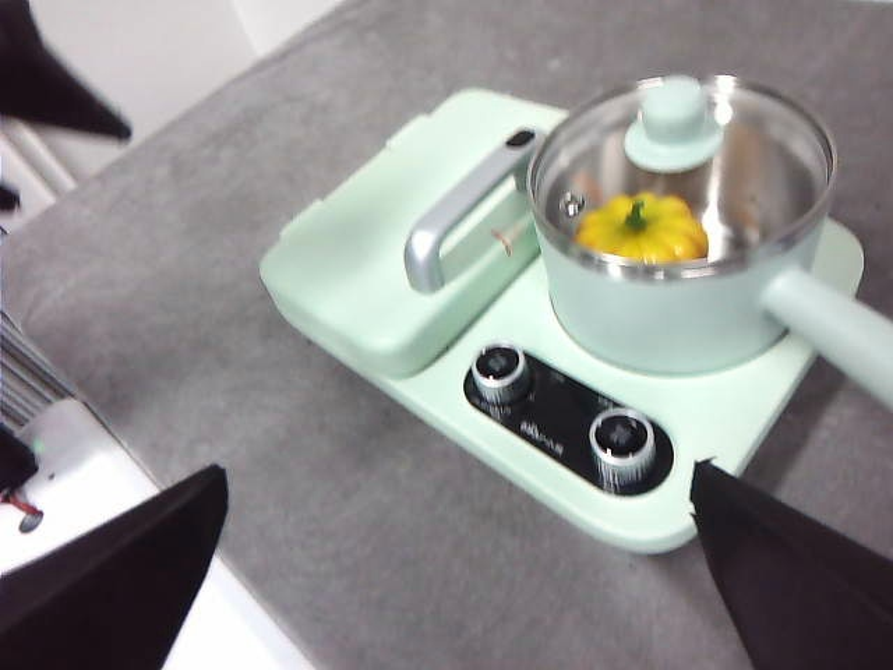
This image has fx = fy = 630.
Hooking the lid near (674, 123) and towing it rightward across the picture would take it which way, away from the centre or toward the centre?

away from the centre

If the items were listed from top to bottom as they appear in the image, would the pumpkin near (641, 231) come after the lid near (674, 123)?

yes

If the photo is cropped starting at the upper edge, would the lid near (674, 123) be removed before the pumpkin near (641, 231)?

yes

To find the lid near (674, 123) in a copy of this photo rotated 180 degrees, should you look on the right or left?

left

